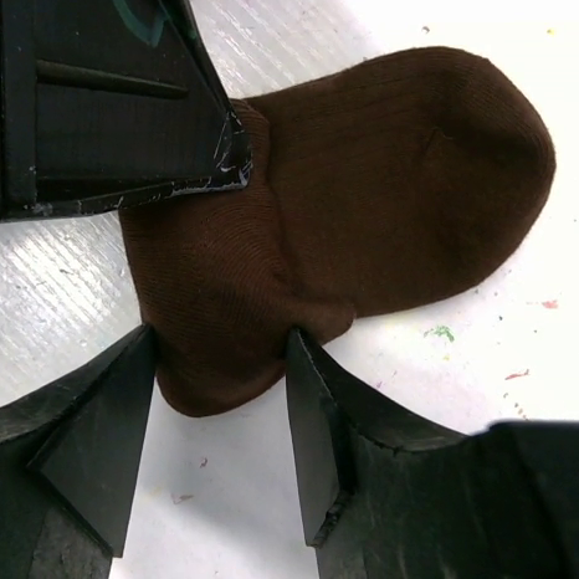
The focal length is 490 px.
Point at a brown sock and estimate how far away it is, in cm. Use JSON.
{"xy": [401, 178], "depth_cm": 15.1}
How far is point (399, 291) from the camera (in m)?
0.158
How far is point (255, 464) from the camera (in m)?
0.169
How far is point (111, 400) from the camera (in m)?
0.100
